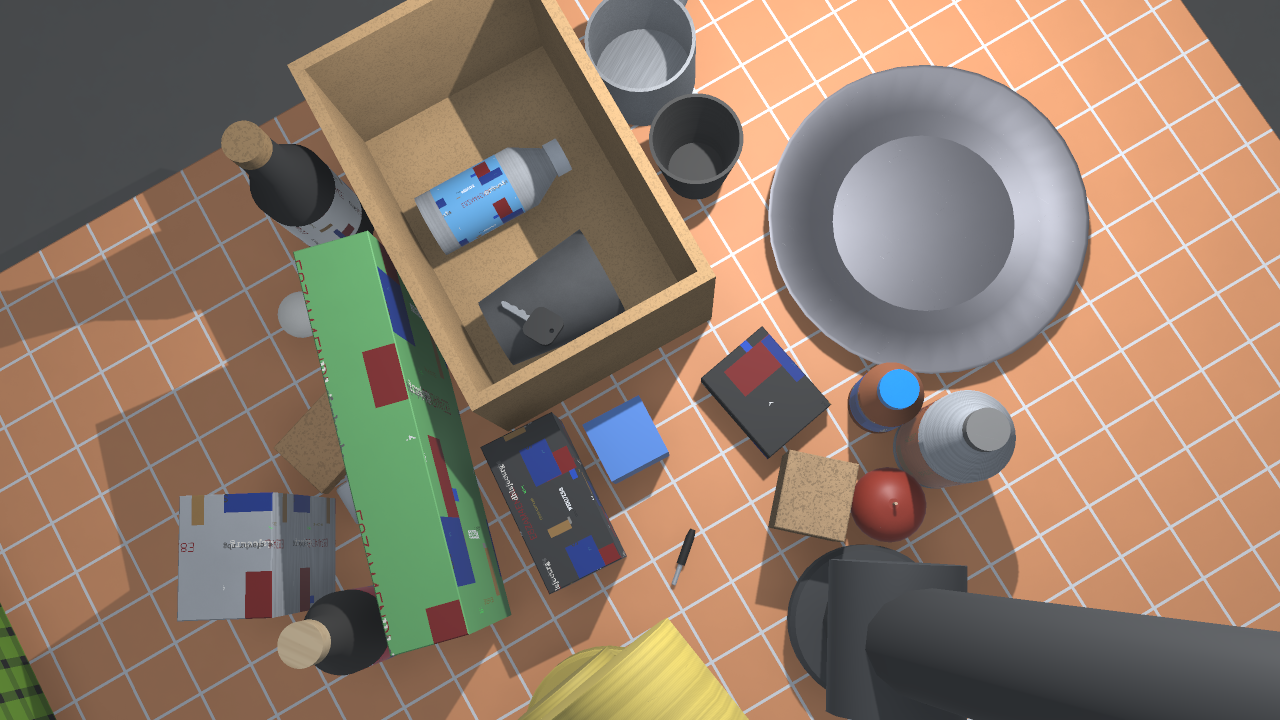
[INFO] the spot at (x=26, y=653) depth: 99.7 centimetres
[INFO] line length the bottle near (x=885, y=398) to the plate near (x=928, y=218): 20.6 centimetres
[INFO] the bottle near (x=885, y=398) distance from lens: 89.1 centimetres
